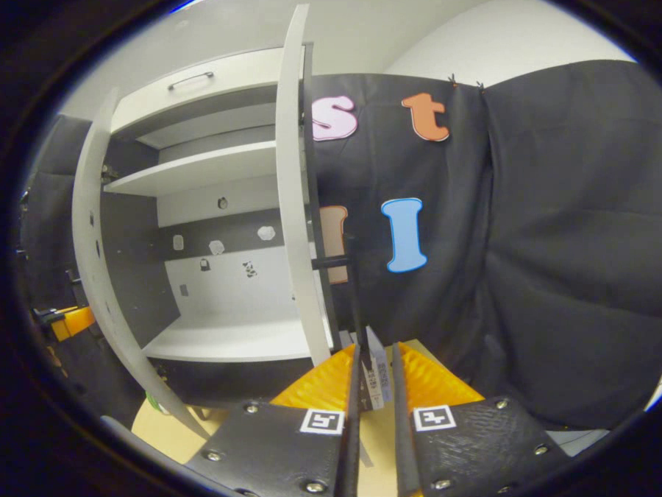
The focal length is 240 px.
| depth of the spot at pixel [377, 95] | 0.747m |
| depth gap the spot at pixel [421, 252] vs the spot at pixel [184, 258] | 0.242m |
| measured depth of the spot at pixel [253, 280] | 0.630m |
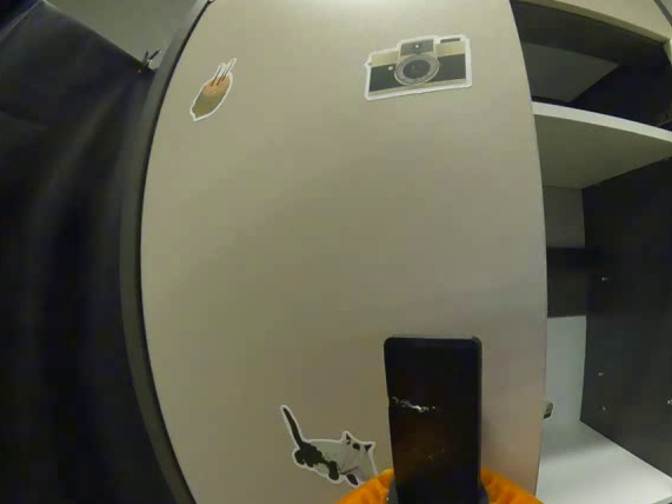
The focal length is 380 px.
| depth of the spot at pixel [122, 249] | 0.252m |
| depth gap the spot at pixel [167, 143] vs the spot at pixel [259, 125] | 0.060m |
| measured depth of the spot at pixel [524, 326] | 0.126m |
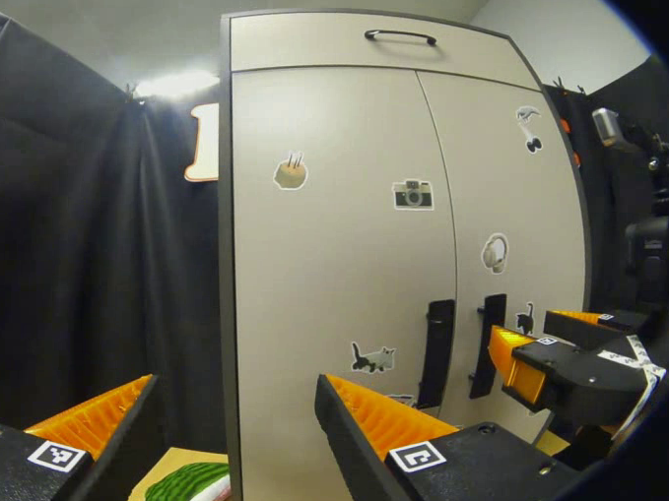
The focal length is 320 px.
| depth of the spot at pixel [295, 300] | 0.340m |
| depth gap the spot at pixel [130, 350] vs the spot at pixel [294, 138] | 0.424m |
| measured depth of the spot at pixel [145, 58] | 0.837m |
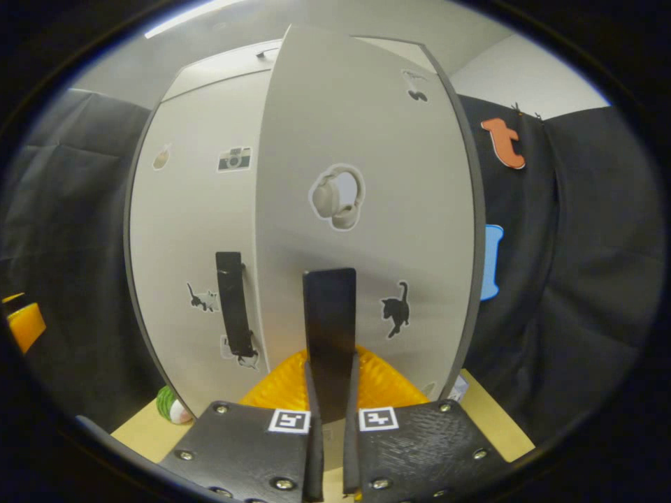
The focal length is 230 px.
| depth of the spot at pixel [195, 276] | 0.238m |
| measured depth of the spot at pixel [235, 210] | 0.234m |
